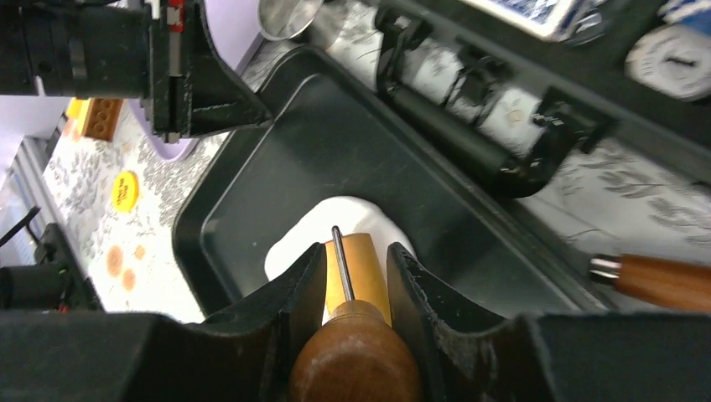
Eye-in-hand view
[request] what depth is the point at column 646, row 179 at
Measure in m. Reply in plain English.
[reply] Measured from the camera, the point at column 646, row 179 is 0.196 meters away.
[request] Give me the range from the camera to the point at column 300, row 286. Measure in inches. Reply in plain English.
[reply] The camera sees the point at column 300, row 286 at a depth of 3.7 inches.
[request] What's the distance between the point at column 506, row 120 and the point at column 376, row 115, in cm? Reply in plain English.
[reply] The point at column 506, row 120 and the point at column 376, row 115 sit about 9.3 centimeters from each other.
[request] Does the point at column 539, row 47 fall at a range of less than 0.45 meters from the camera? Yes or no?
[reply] yes
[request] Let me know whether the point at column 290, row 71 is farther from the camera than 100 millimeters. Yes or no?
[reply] yes
